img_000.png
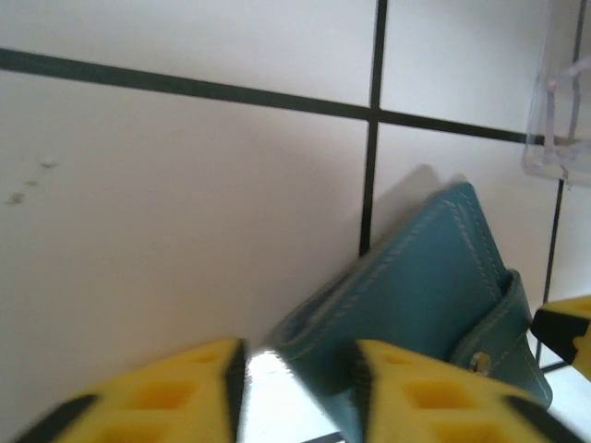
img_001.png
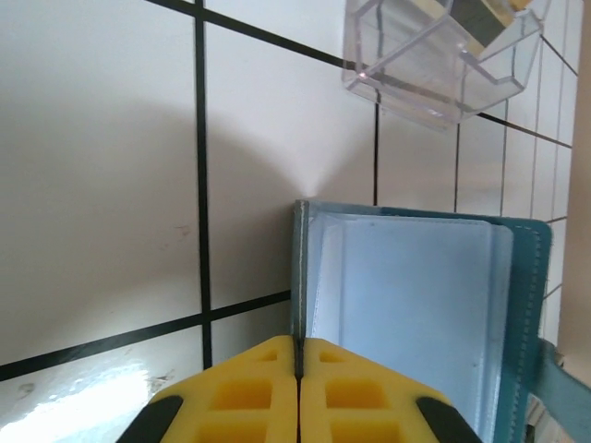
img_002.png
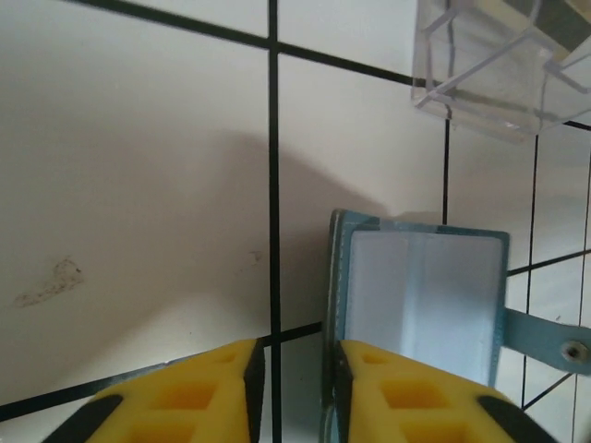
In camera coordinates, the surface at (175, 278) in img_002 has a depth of 11 cm.
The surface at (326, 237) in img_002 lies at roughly 14 cm from the camera.
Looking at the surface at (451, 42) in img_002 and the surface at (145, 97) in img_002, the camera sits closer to the surface at (145, 97) in img_002.
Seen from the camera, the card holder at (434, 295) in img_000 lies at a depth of 11 cm.
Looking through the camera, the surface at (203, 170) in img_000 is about 9 cm away.
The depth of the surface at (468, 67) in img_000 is 12 cm.
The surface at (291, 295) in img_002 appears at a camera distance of 13 cm.
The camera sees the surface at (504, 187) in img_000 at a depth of 14 cm.
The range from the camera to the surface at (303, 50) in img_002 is 13 cm.
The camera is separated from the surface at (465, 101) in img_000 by 12 cm.
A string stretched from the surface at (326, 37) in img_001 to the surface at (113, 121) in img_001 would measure 10 cm.
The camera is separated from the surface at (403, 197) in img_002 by 16 cm.
